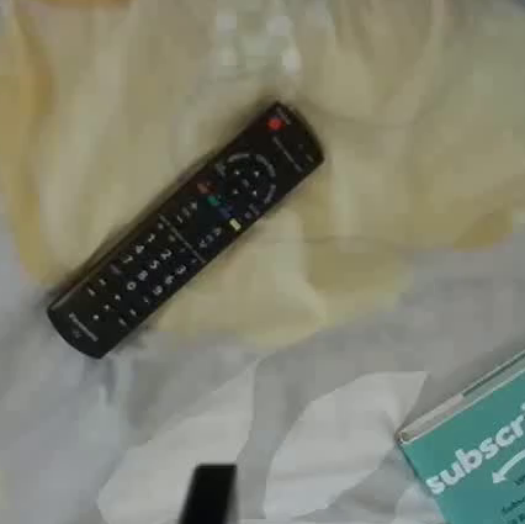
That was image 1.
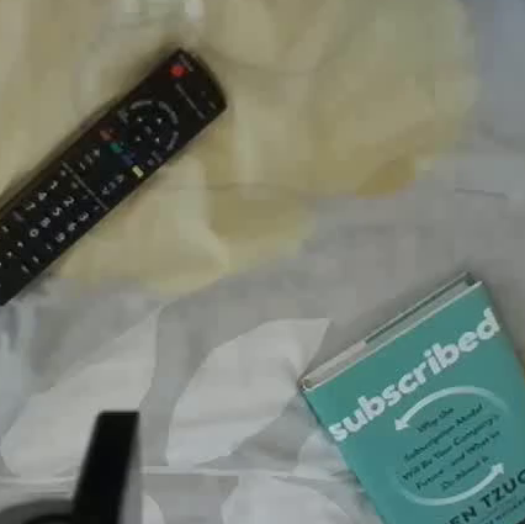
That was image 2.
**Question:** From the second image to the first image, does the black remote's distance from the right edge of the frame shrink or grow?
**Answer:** Shrink

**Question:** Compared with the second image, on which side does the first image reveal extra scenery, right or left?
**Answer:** Left

